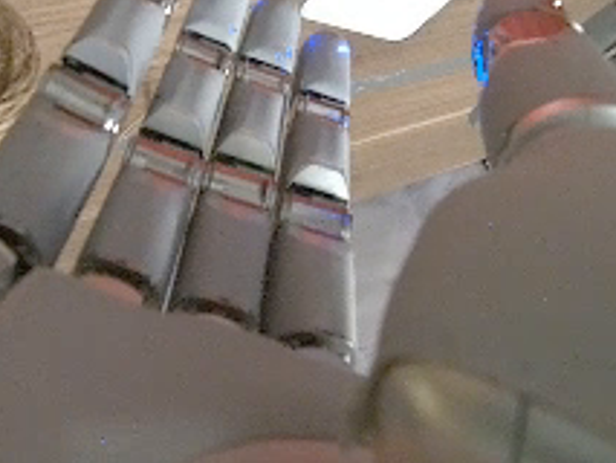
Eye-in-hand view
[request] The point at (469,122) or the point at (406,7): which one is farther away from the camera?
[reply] point at (469,122)
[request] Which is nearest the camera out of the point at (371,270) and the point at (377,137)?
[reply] point at (377,137)
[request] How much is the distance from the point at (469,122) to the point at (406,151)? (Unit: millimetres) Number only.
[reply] 69
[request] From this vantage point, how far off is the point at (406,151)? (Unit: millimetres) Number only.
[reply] 642
